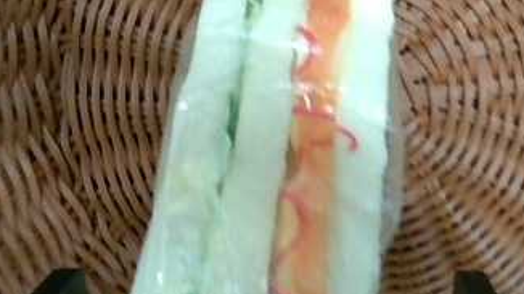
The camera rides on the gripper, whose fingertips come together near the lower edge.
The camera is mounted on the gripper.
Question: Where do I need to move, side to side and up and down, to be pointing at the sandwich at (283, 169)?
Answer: right by 0.004 meters, up by 0.037 meters

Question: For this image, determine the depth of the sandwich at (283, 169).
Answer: 0.137 meters

